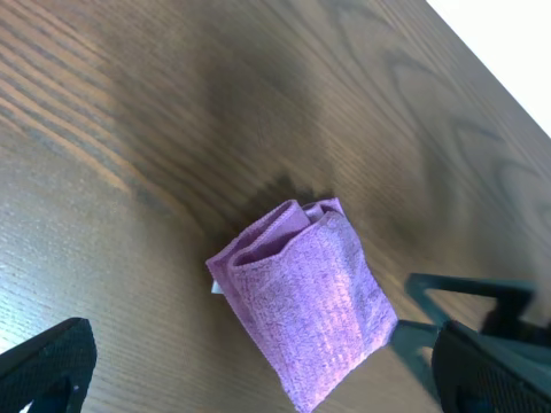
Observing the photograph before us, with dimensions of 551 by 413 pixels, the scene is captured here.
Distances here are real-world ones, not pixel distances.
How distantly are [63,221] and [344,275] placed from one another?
20.9cm

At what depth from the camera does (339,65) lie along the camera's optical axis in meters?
0.360

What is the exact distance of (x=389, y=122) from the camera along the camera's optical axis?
0.388 metres

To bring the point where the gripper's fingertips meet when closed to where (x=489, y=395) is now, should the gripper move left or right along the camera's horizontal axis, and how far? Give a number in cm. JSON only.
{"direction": "right", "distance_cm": 4.8}

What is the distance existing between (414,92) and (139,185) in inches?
12.10

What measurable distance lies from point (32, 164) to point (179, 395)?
0.193 metres

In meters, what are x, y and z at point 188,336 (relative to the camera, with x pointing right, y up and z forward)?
(-0.066, -0.099, 0.279)

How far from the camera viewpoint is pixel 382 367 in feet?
1.214

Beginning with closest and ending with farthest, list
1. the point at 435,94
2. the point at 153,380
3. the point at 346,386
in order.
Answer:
the point at 153,380
the point at 346,386
the point at 435,94

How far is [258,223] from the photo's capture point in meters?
0.276

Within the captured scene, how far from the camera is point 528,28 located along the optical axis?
16.68 inches

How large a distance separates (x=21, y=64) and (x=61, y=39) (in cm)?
3.2

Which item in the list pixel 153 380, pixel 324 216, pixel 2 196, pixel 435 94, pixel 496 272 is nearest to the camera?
pixel 2 196

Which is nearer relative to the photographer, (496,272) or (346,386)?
(346,386)

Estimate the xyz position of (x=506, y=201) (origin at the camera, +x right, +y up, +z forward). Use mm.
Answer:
(291, 7, 480)

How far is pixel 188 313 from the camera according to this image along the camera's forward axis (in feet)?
0.917

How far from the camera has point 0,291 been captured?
0.223 m

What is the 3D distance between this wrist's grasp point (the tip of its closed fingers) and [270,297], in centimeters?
17.2

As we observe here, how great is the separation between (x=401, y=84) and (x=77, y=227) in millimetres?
340

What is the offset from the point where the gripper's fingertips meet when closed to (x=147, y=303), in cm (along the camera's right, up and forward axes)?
(-8.8, -3.6, 17.0)

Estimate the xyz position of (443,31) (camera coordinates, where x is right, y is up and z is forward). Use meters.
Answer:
(0.194, 0.203, 0.438)

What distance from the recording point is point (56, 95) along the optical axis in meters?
0.243

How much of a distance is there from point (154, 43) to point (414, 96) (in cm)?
27.6

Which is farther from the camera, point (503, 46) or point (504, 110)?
point (504, 110)

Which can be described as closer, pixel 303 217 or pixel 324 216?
pixel 303 217

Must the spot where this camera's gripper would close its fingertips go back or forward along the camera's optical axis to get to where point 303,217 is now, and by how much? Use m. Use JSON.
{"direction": "forward", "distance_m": 0.189}

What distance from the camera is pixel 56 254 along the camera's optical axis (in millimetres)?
239
